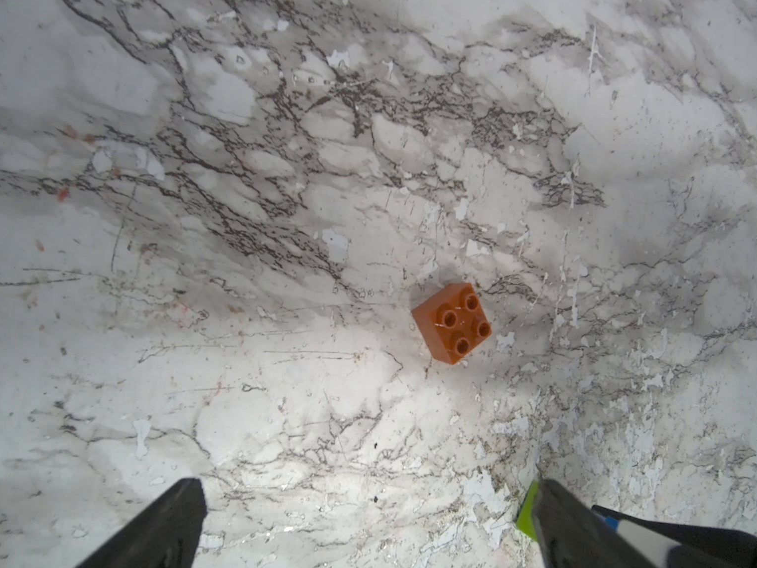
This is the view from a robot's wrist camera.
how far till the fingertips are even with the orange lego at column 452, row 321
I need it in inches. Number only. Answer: 3.6
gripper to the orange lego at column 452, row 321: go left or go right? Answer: right
